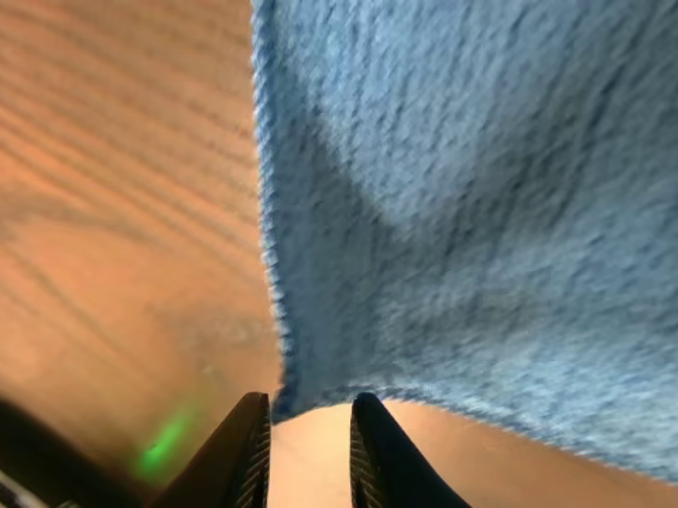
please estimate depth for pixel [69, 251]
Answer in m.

0.147 metres

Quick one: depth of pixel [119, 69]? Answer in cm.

10.0 centimetres

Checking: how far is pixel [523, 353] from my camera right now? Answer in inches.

3.7 inches

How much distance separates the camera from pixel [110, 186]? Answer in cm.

12.2 centimetres

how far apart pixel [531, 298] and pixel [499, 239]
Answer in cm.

1.3 centimetres

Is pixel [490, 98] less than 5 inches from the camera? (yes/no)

yes

